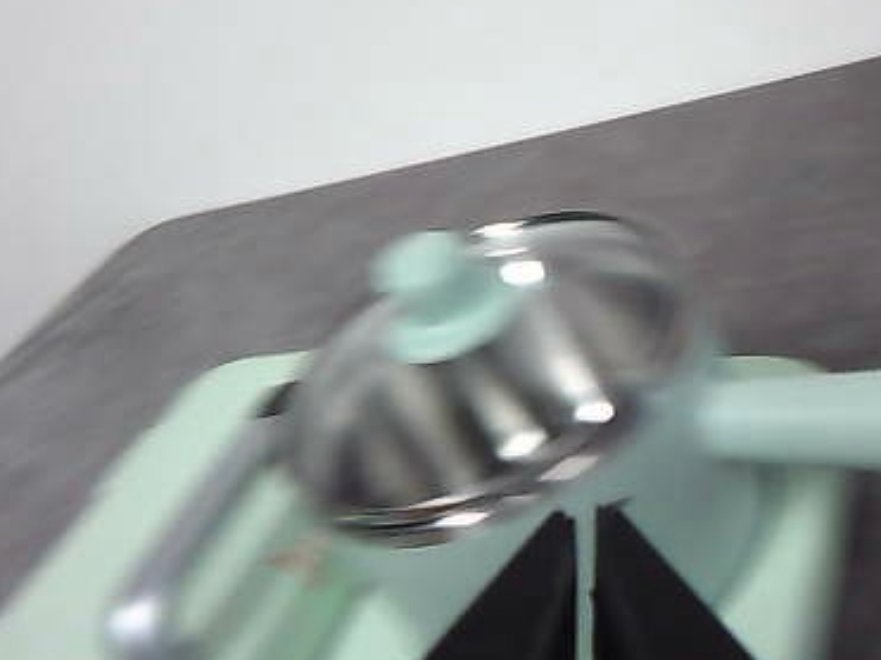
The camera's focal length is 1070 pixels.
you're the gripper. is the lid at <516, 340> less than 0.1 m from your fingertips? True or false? False
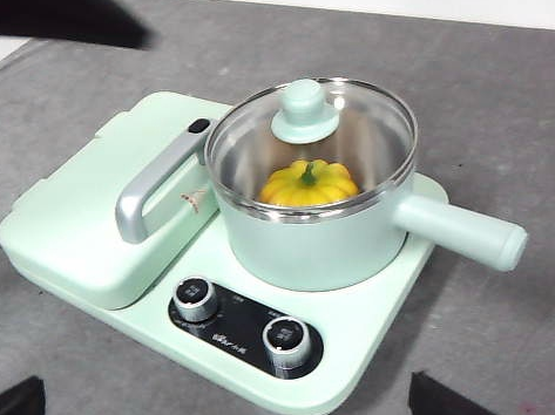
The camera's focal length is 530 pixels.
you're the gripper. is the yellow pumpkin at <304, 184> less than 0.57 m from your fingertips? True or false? True
